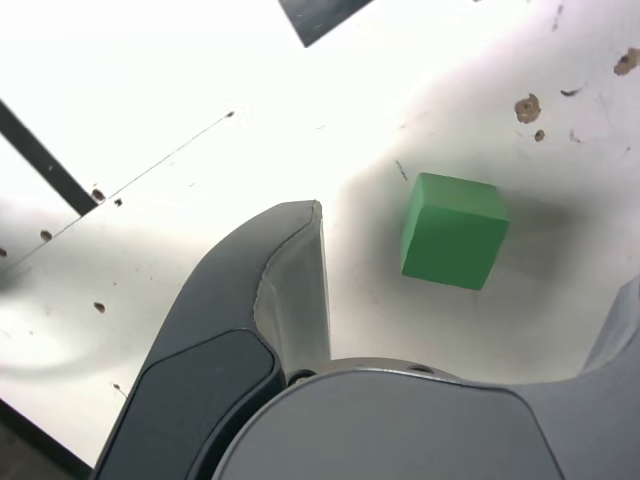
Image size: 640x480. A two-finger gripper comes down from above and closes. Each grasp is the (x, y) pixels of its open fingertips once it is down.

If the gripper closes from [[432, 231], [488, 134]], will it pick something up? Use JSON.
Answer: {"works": false, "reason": "finger_hits_object"}

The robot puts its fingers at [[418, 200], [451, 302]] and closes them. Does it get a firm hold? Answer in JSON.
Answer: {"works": false, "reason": "finger_hits_object"}

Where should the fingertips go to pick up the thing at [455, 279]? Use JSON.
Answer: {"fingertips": [[381, 207], [517, 224]]}

